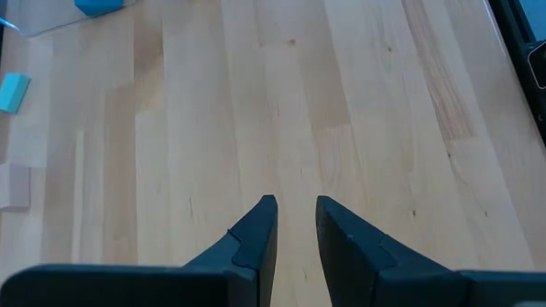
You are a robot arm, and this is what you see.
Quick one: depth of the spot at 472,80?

13.5 in.

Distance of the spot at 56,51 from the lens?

About 18.2 in.

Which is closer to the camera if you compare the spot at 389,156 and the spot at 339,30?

It's the spot at 389,156.

